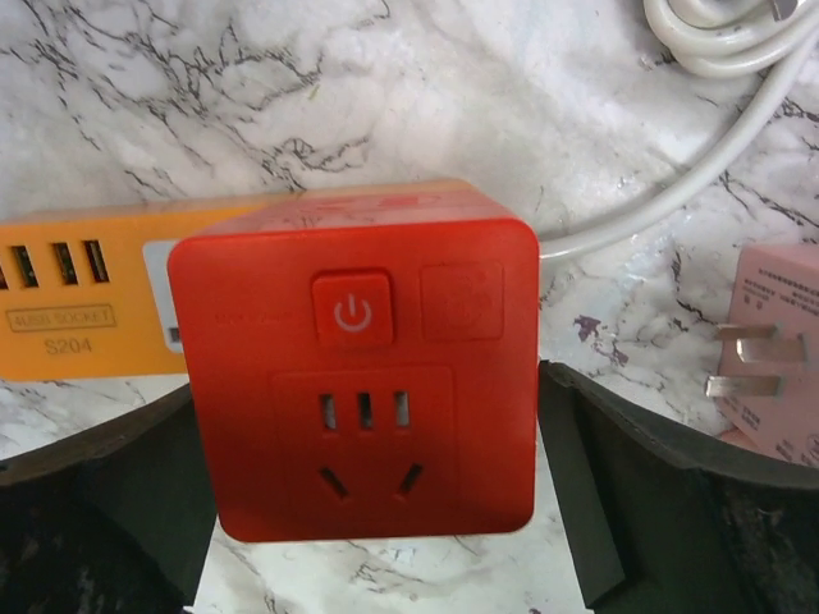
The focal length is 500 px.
Query: which way to nudge the arm for the pink plug at 774,371, left or right
A. right
B. left
Result: A
Query: Camera-to-red socket cube at 358,358 range?
A. 12.1 centimeters
B. 17.9 centimeters
C. 8.2 centimeters
D. 5.6 centimeters
Result: C
Query: How far left or right of the fingertips is the red socket cube at 358,358?
Result: left: 0.3 centimeters
